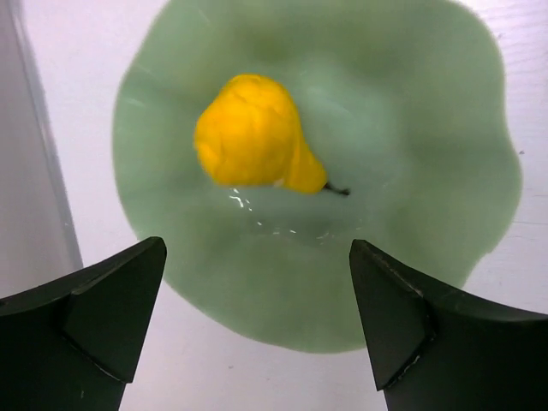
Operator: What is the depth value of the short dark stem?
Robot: 23.1 centimetres
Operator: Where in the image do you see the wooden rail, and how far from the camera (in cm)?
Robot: I don't see a wooden rail.
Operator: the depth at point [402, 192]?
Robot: 21.2 centimetres
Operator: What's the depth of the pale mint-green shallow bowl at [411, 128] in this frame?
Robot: 19.5 centimetres
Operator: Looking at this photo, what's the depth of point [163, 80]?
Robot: 18.7 centimetres
